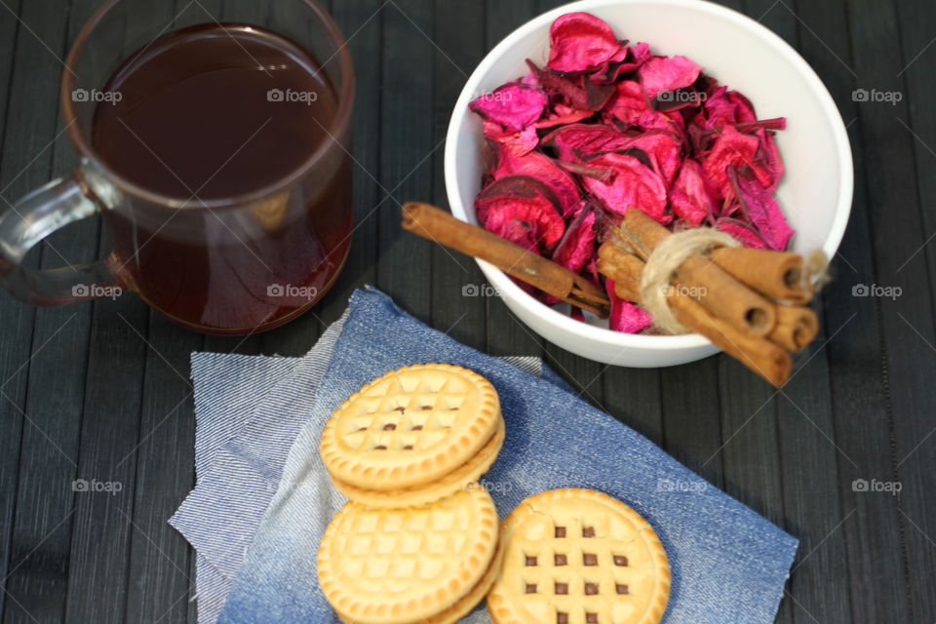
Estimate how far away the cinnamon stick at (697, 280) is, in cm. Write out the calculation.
Endpoints: (627, 210), (769, 334)
Real size ≈ 5.7 cm
Size in pixels = √((769 − 627)² + (334 − 210)²) = 189 px
Focal length ≈ 1560 px
Depth = focal length × real size ÷ size in pixels = 1560 × 5.7 ÷ 189 = 47.0 cm
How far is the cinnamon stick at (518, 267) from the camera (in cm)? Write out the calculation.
Endpoints: (402, 209), (610, 306)
Real size ≈ 7.3 cm
Size in pixels = √((610 − 402)² + (306 − 209)²) = 230 px
Depth = focal length × real size ÷ size in pixels = 1560 × 7.3 ÷ 230 = 49.5 cm
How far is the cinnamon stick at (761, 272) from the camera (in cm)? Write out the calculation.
Endpoints: (709, 257), (803, 268)
Real size ≈ 2.8 cm
Size in pixels = √((803 − 709)² + (268 − 257)²) = 95 px
Depth = focal length × real size ÷ size in pixels = 1560 × 2.8 ÷ 95 = 46.0 cm
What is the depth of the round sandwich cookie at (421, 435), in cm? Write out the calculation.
Endpoints: (325, 466), (491, 384)
Real size ≈ 6.1 cm
Size in pixels = √((491 − 325)² + (466 − 384)²) = 185 px
Depth = focal length × real size ÷ size in pixels = 1560 × 6.1 ÷ 185 = 51.4 cm
